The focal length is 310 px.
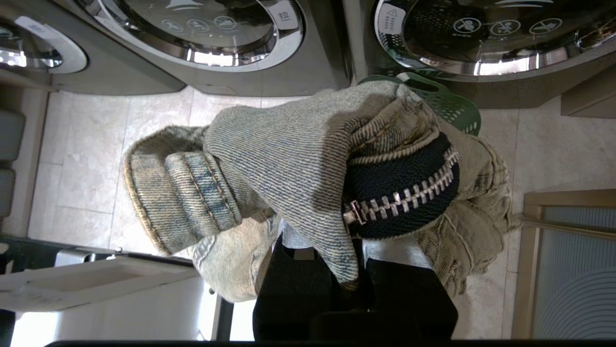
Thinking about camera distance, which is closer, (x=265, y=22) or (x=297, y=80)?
(x=265, y=22)

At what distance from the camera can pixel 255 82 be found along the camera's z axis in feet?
3.69

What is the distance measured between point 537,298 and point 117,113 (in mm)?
1849

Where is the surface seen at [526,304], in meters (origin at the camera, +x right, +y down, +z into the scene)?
(0.729, 0.442, 1.030)

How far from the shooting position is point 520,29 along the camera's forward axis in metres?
0.65

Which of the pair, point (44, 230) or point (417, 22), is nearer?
point (417, 22)

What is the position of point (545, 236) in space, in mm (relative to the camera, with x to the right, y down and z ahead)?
(749, 205, 974)

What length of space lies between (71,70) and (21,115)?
698 millimetres

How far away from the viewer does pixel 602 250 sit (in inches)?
28.93

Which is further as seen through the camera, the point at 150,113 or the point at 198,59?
the point at 150,113

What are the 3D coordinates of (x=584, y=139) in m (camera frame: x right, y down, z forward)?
(0.966, -0.111, 1.082)

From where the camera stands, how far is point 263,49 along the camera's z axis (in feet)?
2.93

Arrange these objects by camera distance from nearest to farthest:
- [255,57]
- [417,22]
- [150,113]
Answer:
[417,22] < [255,57] < [150,113]

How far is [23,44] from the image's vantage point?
0.93 metres

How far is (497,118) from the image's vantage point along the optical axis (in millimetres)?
1148

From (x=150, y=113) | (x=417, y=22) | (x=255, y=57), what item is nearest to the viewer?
(x=417, y=22)

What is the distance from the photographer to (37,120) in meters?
1.54

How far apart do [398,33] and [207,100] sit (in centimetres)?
93.6

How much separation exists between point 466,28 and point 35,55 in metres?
1.26

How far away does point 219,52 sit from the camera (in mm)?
923

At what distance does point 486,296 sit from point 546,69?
786mm

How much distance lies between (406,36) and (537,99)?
63.8 cm

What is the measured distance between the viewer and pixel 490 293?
3.670 feet
